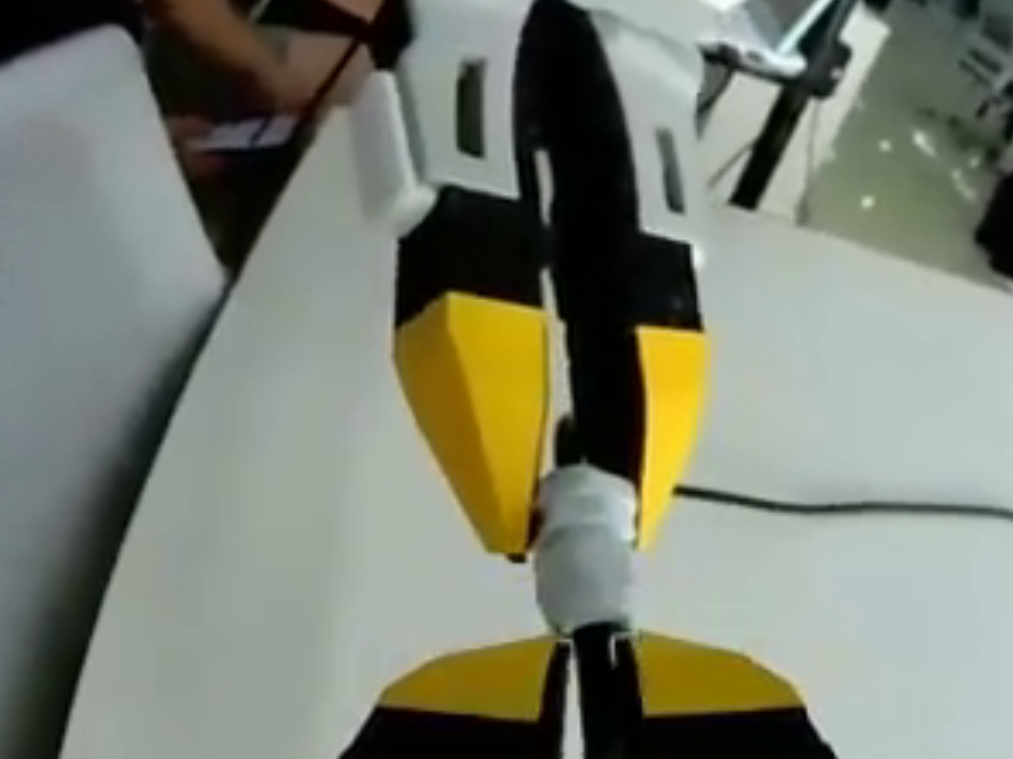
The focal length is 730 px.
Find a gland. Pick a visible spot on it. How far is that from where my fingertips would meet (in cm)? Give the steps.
Where the fingertips would meet: at (583, 620), depth ≈ 12.5 cm
Gland: at (585, 547), depth ≈ 11.8 cm
Ahead = object depth - fingertip depth = 11.8 - 12.5 = -0.7 cm
Right of the fingertips ≈ 0.0 cm
Down from the fingertips ≈ -1.8 cm
Distance = √(ahead² + right² + down²) = √((-0.7)² + 0.0² + (-1.8)²) = 1.9 cm
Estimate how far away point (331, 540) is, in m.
0.297
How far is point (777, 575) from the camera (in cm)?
35.2
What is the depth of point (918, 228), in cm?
287.6
